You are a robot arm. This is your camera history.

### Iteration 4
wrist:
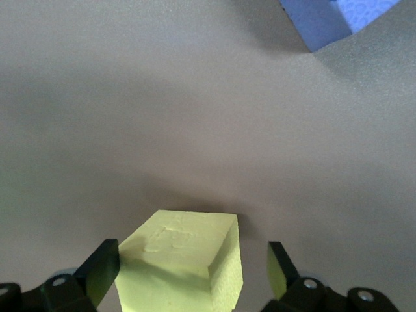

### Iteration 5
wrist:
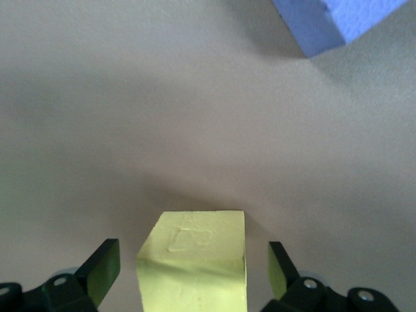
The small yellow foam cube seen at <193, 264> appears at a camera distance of 13.0 centimeters.

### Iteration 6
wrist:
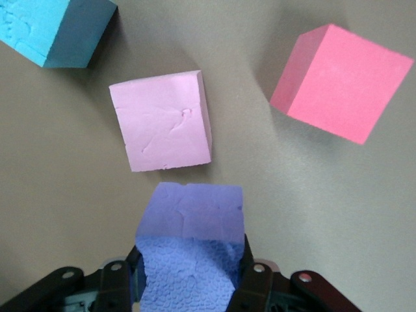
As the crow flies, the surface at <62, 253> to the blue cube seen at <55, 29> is 24.7 centimeters.

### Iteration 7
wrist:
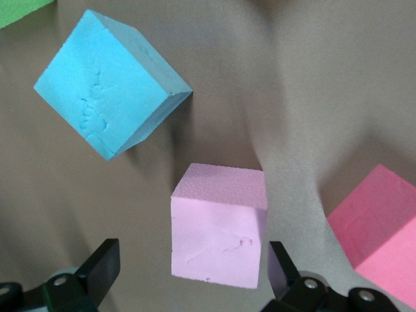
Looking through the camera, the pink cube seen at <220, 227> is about 15.7 centimeters away.
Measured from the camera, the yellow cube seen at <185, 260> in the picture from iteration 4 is 13.6 centimeters away.
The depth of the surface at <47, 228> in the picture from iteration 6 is 28.0 centimeters.
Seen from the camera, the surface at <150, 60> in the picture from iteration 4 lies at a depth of 16.3 centimeters.
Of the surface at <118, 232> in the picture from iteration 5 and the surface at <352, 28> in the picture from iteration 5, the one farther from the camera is the surface at <118, 232> in the picture from iteration 5.
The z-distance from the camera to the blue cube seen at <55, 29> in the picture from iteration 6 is 15.6 centimeters.
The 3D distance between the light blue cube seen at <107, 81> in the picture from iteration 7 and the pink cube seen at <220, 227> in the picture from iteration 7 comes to 10.8 centimeters.
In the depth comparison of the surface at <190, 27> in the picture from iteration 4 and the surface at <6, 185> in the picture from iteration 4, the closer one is the surface at <190, 27> in the picture from iteration 4.
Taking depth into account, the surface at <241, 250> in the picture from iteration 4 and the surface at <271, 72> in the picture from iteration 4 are 13.2 centimeters apart.
